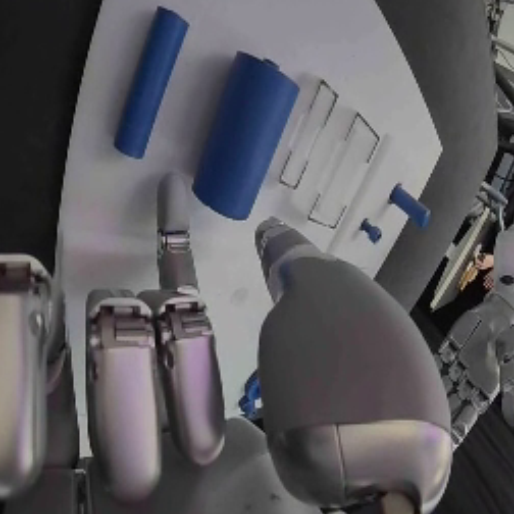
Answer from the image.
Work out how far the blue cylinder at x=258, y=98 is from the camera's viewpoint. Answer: 10.8 cm.
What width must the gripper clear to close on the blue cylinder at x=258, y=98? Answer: 2.9 cm.
